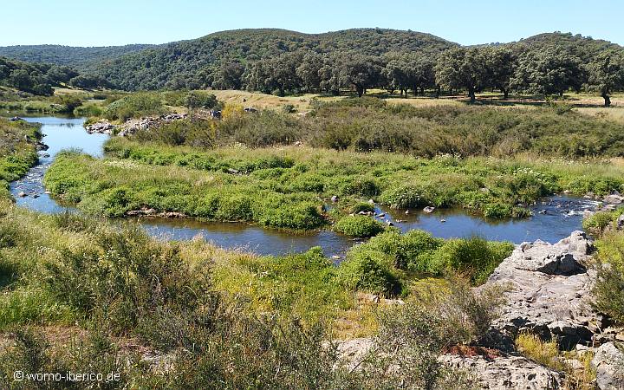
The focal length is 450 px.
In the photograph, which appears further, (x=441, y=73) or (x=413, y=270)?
(x=441, y=73)

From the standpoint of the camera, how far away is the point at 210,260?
12203mm

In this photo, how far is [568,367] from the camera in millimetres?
7367

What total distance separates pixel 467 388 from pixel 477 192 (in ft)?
62.6

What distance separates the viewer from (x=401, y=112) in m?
46.3

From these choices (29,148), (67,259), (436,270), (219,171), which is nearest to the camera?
(67,259)

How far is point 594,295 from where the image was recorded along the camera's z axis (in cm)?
933

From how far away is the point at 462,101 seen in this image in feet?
199

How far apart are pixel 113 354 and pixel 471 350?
5.61m

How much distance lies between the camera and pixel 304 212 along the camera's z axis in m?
20.2

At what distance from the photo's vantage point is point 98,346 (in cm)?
582

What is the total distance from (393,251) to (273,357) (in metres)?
9.95

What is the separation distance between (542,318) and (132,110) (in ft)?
202

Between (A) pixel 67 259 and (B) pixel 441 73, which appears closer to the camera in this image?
(A) pixel 67 259

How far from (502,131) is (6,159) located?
121ft

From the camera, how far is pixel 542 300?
10148 millimetres

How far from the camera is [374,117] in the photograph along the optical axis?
42688mm

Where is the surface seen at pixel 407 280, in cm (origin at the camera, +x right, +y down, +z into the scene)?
(292, 260, 1366)

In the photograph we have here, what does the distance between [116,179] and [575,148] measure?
96.6 feet

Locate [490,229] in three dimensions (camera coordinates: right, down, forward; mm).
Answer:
(7817, 1495, 19594)

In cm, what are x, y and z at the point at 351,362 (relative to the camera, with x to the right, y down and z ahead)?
(62, 264, 706)

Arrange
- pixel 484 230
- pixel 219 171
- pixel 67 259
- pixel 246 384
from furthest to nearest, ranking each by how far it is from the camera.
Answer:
pixel 219 171 > pixel 484 230 > pixel 67 259 > pixel 246 384
